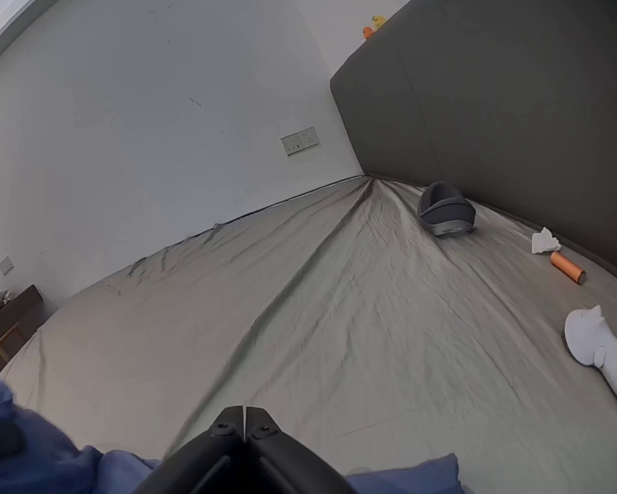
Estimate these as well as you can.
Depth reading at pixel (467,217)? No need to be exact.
19 inches

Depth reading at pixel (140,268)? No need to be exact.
48 inches

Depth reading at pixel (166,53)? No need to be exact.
43 inches

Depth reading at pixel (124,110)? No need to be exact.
45 inches

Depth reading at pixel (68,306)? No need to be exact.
46 inches

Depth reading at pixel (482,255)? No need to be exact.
17 inches

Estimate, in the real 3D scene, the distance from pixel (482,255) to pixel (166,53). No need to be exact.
61 inches

